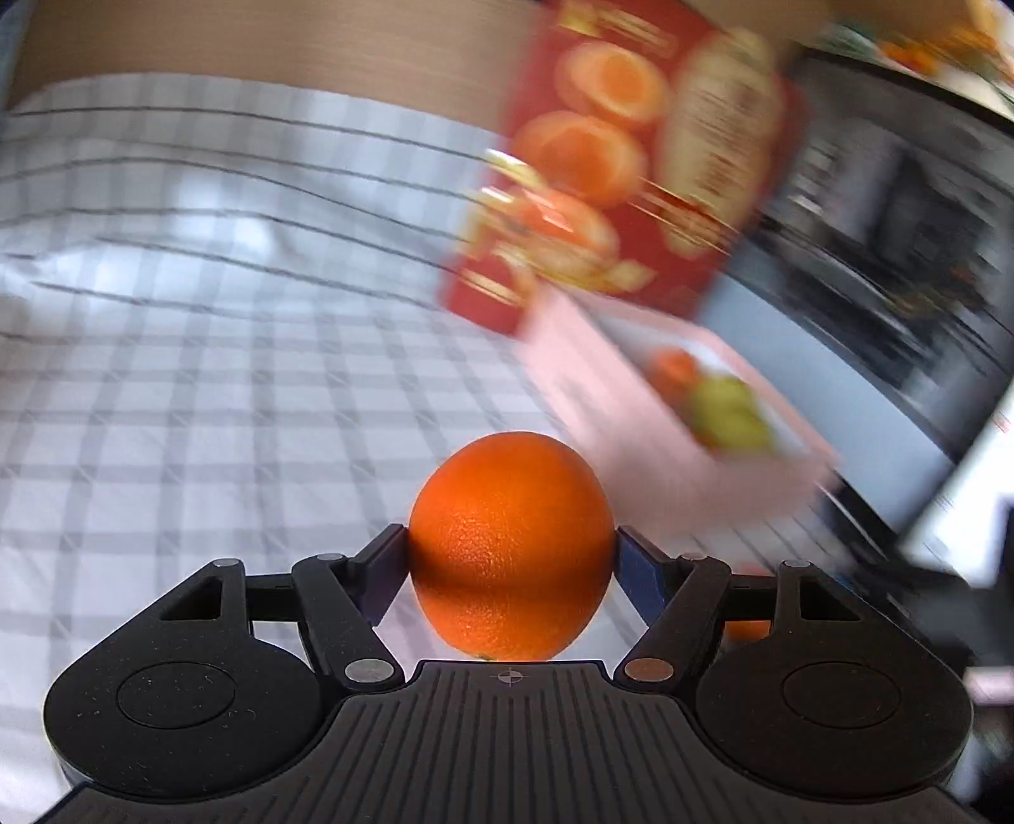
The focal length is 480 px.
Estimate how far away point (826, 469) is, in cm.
30.5
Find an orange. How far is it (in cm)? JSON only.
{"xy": [510, 546], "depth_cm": 11.5}
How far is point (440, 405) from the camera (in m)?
0.30
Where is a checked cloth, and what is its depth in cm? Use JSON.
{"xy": [191, 393], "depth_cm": 22.0}
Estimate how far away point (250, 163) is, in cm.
29.7
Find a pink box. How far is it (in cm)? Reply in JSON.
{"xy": [634, 404], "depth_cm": 26.0}
